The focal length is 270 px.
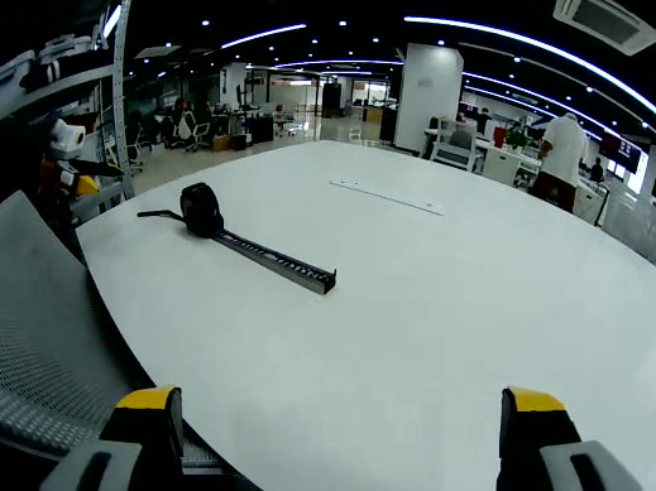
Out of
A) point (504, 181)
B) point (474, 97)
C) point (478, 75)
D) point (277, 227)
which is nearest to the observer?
point (277, 227)

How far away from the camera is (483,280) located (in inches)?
14.84

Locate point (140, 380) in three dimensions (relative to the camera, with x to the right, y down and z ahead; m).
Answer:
(-0.200, 0.138, 0.206)

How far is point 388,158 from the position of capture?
107.2 centimetres

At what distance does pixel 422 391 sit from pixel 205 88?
283.58 inches

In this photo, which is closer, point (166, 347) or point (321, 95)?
point (166, 347)

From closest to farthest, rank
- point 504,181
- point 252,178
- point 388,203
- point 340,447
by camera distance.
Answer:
point 340,447
point 388,203
point 252,178
point 504,181

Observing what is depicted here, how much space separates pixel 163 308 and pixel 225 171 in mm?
637

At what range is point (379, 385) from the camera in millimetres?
225

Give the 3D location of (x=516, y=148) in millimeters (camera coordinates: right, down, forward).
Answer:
(2414, -1319, 2690)

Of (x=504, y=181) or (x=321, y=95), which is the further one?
(x=321, y=95)

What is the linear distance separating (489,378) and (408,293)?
0.156 m

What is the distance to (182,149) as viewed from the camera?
4.645 m

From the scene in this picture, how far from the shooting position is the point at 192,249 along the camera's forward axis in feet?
1.337

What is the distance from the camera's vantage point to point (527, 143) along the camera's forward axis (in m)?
2.600

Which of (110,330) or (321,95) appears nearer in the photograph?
(110,330)

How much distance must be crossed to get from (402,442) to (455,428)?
0.054 metres

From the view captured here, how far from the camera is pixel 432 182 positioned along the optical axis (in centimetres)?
81.6

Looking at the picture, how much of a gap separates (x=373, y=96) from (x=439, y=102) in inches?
63.24

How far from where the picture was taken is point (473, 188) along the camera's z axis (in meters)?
0.833

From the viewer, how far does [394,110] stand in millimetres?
5001

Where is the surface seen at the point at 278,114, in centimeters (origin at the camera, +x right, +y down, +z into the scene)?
(-107.0, -288.4, 530.6)

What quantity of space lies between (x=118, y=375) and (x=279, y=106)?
6281mm
